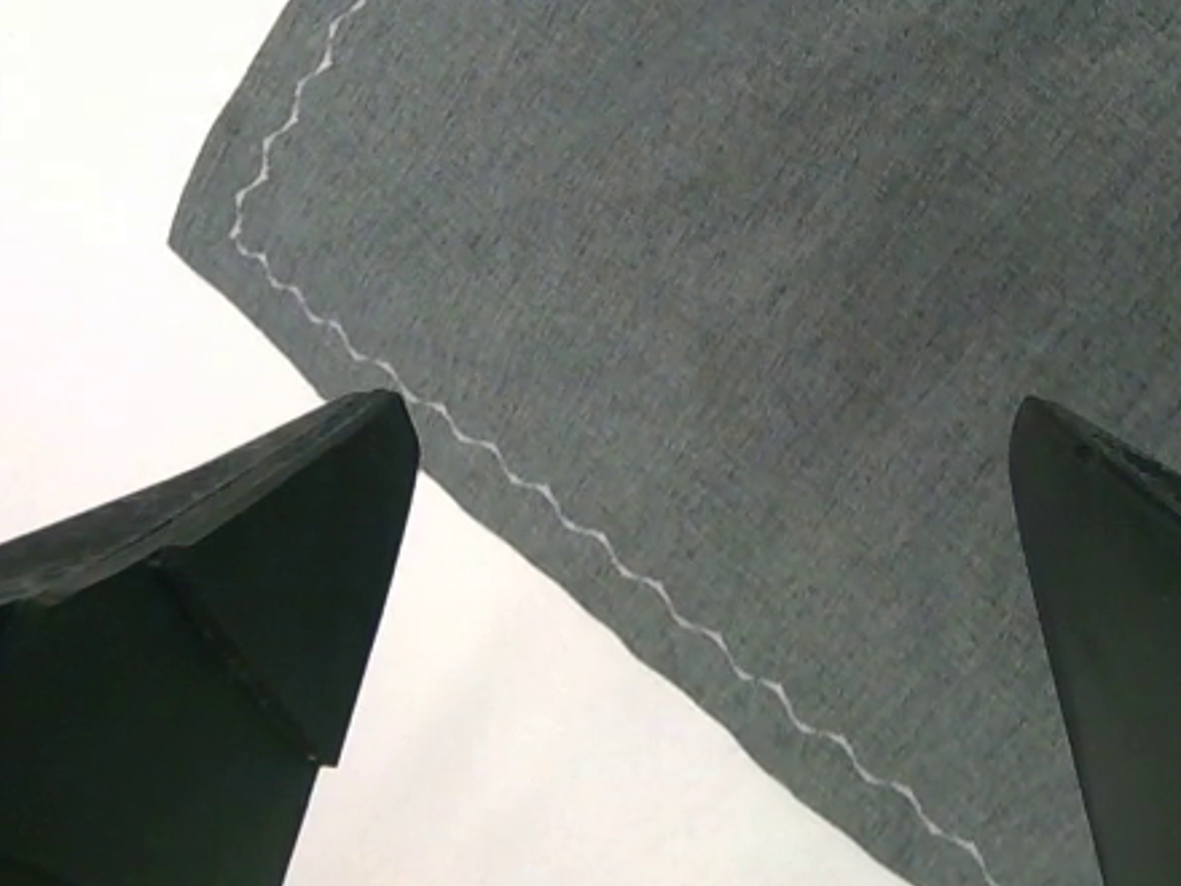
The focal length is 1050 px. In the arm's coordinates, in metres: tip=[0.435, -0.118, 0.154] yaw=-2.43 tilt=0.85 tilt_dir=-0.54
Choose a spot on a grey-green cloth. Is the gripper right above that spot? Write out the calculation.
Grey-green cloth: at (819, 52)
Where the gripper would land: (890, 315)
Error right in the image ≈ -0.020 m
Error up in the image ≈ 0.070 m
Image right, in the arm's axes = (cos(yaw), sin(yaw)) = (cos(-2.43), sin(-2.43)) = (-0.757, -0.653)
Image up, in the arm's axes = (-sin(yaw), cos(yaw)) = (0.653, -0.757)
Move = error right × image right + error up × image up = -0.020 × (-0.757, -0.653) + 0.070 × (0.653, -0.757) = (0.061, -0.040) m
New position = tip + move = (0.435, -0.118) + (0.061, -0.040) = (0.496, -0.158) m
Length of the move = √(0.061² + (-0.040)²) = 0.073 m
Lined up (within 0.02 m)? 0.073 ≥ 0.02, so no
